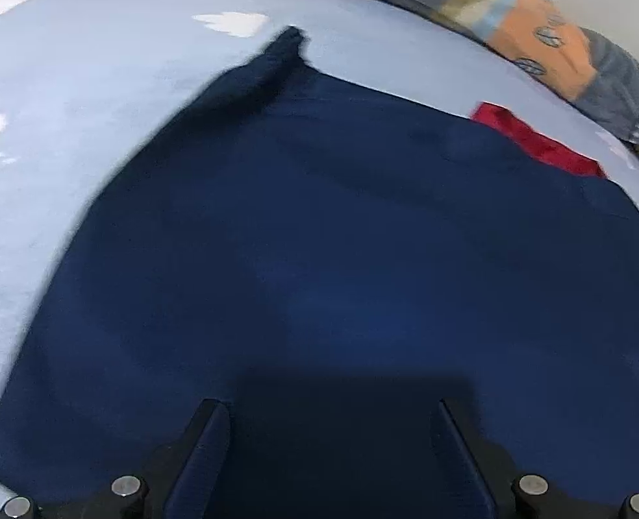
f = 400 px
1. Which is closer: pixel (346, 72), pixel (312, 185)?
pixel (312, 185)
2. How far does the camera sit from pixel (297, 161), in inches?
about 8.3 in
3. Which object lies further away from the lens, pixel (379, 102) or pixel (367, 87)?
pixel (367, 87)
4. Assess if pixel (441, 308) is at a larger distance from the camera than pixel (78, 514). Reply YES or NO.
YES
